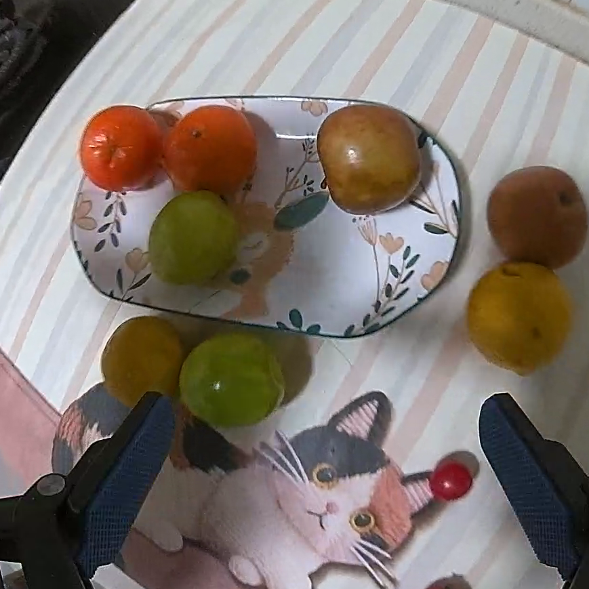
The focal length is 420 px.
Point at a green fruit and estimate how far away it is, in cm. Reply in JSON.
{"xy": [194, 230], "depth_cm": 22.9}
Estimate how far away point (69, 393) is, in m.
0.28
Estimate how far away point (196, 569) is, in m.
0.24
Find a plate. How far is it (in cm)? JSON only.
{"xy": [322, 270], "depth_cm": 26.2}
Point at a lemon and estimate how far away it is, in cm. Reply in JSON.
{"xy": [518, 307], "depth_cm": 19.4}
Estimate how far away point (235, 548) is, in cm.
23.9
